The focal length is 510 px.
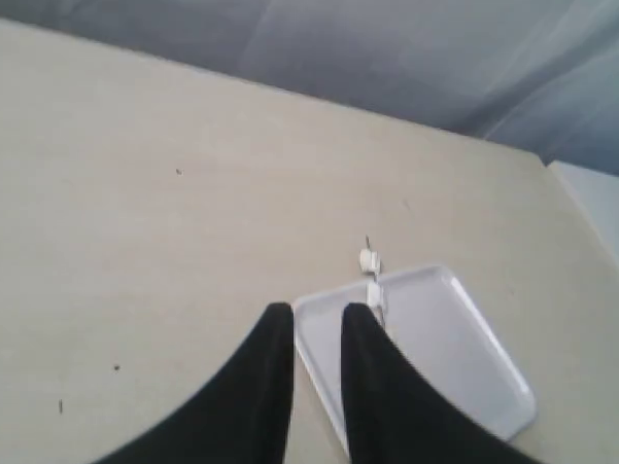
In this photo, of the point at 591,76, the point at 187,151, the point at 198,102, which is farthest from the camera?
the point at 591,76

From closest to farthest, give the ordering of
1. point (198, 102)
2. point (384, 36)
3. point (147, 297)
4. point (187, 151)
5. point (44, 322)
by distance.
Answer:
1. point (44, 322)
2. point (147, 297)
3. point (187, 151)
4. point (198, 102)
5. point (384, 36)

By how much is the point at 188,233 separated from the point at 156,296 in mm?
75

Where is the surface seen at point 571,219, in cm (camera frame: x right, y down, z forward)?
(46.6, -2.3, 90.7)

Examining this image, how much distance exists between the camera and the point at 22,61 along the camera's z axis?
48.9 centimetres

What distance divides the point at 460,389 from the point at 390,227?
0.660ft

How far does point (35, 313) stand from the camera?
36.3 cm

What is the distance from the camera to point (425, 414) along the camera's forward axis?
2.92 inches

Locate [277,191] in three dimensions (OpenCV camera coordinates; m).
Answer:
(-0.036, -0.045, 0.562)

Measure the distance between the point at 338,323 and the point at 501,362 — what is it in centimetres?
20.8

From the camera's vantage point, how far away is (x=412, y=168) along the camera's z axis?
2.416 ft

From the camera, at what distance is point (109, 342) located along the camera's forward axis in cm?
37.8

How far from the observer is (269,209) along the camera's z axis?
1.771 ft

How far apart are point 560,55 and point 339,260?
0.663 metres

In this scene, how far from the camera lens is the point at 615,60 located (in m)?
0.950

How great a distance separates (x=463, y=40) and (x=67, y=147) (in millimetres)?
659

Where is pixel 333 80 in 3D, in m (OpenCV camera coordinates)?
(0.041, -0.259, 0.854)

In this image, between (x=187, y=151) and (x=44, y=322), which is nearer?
(x=44, y=322)

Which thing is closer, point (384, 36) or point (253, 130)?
point (253, 130)

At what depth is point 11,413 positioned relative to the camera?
32.3 cm

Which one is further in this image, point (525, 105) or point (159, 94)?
point (525, 105)

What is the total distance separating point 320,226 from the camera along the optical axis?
0.564 meters

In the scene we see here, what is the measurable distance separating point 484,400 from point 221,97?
44.7cm
